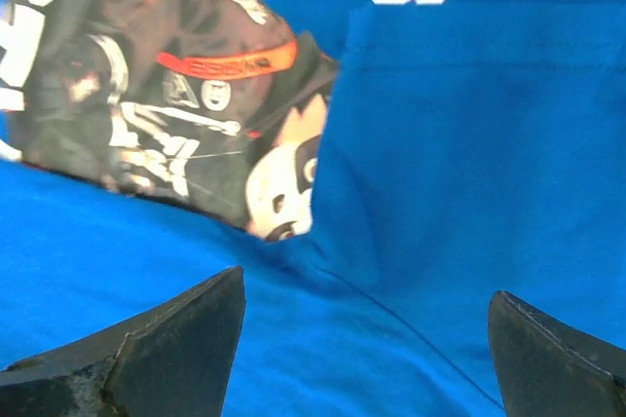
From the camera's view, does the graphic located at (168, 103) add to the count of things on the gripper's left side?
yes
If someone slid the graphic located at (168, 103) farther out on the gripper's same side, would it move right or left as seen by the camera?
left
